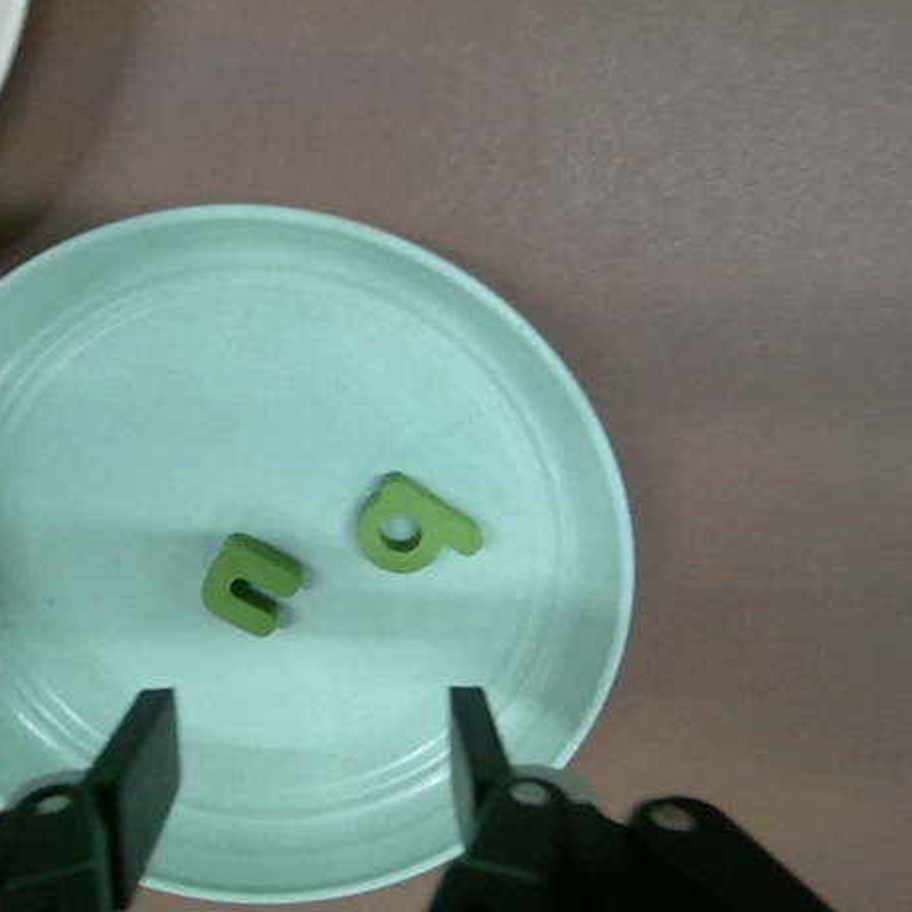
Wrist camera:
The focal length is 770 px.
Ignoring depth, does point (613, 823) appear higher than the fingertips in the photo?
No.
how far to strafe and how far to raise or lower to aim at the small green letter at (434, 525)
The offset is 31 mm to the right and 31 mm up.
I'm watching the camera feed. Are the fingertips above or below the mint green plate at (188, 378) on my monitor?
The fingertips appear below the mint green plate at (188, 378) in the picture.
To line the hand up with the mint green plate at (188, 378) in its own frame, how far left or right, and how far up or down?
The in-plane displacement from the gripper axis to the mint green plate at (188, 378) amounts to 35 mm to the left and 71 mm up.
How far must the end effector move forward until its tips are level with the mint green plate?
That'd be 50 mm.
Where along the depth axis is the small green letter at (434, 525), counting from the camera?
Estimated at 209 mm.
